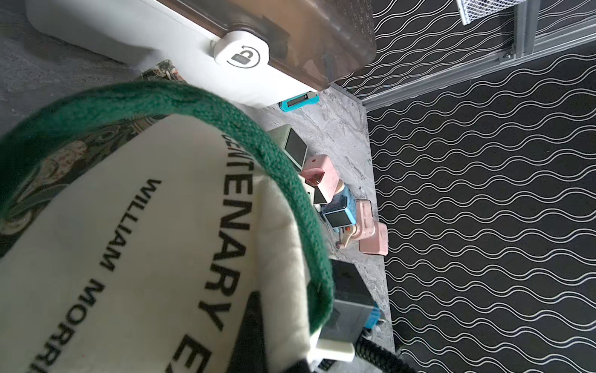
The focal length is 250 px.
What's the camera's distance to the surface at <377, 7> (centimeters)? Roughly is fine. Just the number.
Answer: 49
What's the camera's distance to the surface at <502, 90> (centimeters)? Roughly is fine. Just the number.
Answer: 72
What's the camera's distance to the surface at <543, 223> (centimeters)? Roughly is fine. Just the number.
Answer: 67
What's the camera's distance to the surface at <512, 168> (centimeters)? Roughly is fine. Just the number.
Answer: 70
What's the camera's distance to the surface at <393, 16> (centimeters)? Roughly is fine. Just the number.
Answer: 52
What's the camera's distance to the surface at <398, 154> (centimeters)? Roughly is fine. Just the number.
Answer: 87
